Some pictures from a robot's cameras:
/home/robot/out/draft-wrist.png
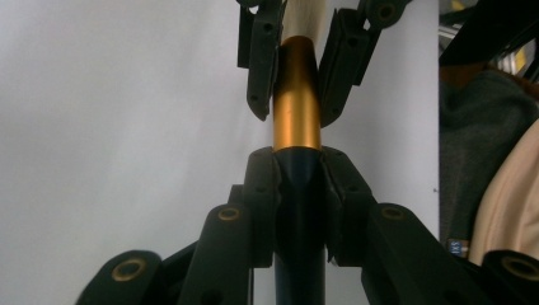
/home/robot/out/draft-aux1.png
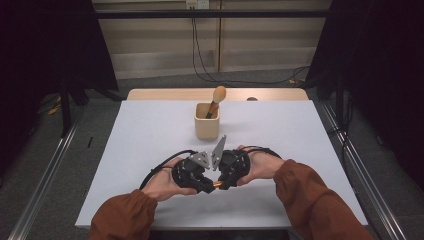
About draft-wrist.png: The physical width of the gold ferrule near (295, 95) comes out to 13 mm.
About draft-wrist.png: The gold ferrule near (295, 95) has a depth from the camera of 87 mm.
